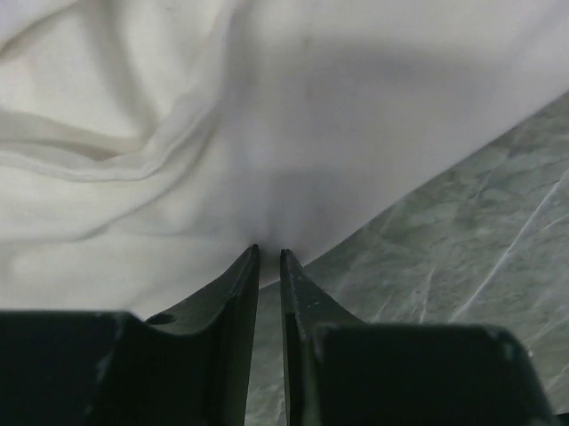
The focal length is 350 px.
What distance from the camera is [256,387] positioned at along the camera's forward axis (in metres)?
0.191

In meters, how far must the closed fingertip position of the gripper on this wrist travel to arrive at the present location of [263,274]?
0.020

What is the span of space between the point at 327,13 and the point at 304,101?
31 mm

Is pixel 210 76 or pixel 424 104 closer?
pixel 210 76

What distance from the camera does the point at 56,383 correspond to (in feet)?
0.098

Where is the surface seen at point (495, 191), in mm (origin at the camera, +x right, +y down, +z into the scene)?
(104, -12, 169)

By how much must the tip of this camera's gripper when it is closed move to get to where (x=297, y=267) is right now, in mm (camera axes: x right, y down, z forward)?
(11, 0, -29)

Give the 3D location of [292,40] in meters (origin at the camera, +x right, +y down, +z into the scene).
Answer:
(0.003, -0.062, 0.122)

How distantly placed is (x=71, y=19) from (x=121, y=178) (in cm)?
5.2

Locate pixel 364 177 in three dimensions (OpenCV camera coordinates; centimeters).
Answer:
(3.6, -1.7, 15.4)

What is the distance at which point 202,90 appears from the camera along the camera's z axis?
0.123m

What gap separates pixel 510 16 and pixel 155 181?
15.3 cm

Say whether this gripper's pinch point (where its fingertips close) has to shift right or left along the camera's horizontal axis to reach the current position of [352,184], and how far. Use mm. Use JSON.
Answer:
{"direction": "right", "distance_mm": 37}

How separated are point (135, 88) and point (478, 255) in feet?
0.593

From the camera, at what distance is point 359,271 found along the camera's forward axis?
17.2cm

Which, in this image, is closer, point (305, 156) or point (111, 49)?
point (111, 49)

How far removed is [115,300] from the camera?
154 millimetres

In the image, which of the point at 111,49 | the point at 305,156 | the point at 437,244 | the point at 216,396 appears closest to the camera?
the point at 216,396

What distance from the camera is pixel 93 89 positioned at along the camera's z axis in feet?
0.379

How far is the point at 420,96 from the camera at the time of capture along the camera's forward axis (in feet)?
0.473

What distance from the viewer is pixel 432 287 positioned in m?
0.187

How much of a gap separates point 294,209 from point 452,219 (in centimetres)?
8.1

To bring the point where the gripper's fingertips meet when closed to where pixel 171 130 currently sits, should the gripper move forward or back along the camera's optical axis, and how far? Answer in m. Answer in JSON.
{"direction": "back", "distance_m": 0.024}

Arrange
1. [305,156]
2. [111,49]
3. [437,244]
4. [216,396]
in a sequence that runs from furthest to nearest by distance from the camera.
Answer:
[437,244] > [305,156] > [111,49] > [216,396]

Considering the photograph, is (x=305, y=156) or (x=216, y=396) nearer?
(x=216, y=396)

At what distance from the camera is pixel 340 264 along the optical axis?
167 mm
